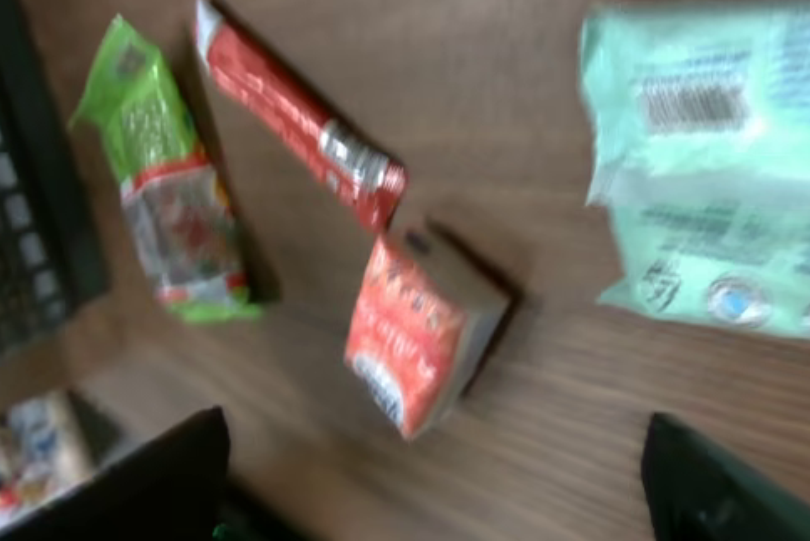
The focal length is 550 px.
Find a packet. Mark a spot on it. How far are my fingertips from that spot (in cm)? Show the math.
Where the fingertips would meet: at (434, 437), depth ≈ 9.5 cm
Packet: at (174, 198), depth ≈ 31.2 cm
Ahead = object depth - fingertip depth = 31.2 - 9.5 = 21.7 cm
Right of the fingertips ≈ -15.0 cm
Down from the fingertips ≈ -5.7 cm
Straight-line distance = √(ahead² + right² + down²) = √(21.7² + (-15.0)² + (-5.7)²) = 27.0 cm
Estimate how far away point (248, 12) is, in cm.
25.6
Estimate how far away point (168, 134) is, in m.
0.305
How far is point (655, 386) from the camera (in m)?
0.175
